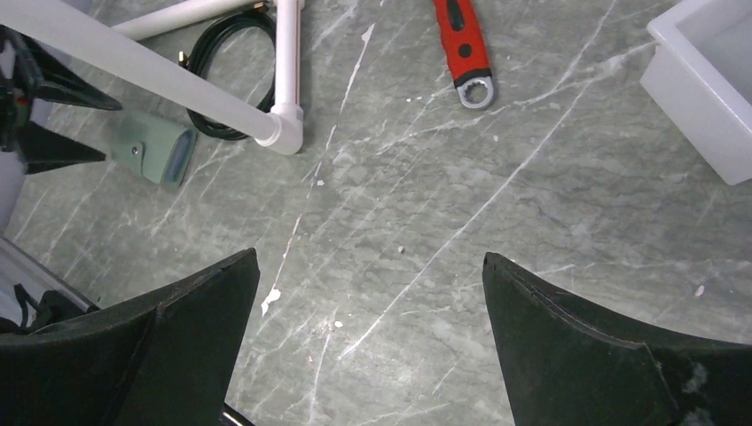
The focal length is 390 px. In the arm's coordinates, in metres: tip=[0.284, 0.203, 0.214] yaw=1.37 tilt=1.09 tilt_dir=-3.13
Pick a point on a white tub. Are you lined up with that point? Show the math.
White tub: pixel (709, 89)
Spot straight below the gripper: (468, 270)
Gap right in the image ≈ 0.158 m
Gap up in the image ≈ 0.100 m
Image right, in the arm's axes = (cos(yaw), sin(yaw)) = (cos(1.37), sin(1.37)) = (0.199, 0.980)
Image up, in the arm's axes = (-sin(yaw), cos(yaw)) = (-0.980, 0.199)
Move = gap right × image right + gap up × image up = 0.158 × (0.199, 0.980) + 0.100 × (-0.980, 0.199) = (-0.067, 0.175) m
New position = tip + move = (0.284, 0.203) + (-0.067, 0.175) = (0.217, 0.378) m
Distance to move = √((-0.067)² + 0.175²) = 0.187 m
Lined up (within 0.02 m)? 0.187 ≥ 0.02, so no
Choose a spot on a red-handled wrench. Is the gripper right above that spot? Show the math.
Red-handled wrench: pixel (466, 44)
Spot straight below the gripper: (468, 270)
Gap right in the image ≈ 0.011 m
Gap up in the image ≈ 0.201 m
Image right, in the arm's axes = (cos(yaw), sin(yaw)) = (cos(1.37), sin(1.37)) = (0.199, 0.980)
Image up, in the arm's axes = (-sin(yaw), cos(yaw)) = (-0.980, 0.199)
Move = gap right × image right + gap up × image up = 0.011 × (0.199, 0.980) + 0.201 × (-0.980, 0.199) = (-0.195, 0.051) m
New position = tip + move = (0.284, 0.203) + (-0.195, 0.051) = (0.089, 0.254) m
Distance to move = √((-0.195)² + 0.051²) = 0.202 m
Lined up (within 0.02 m)? 0.202 ≥ 0.02, so no
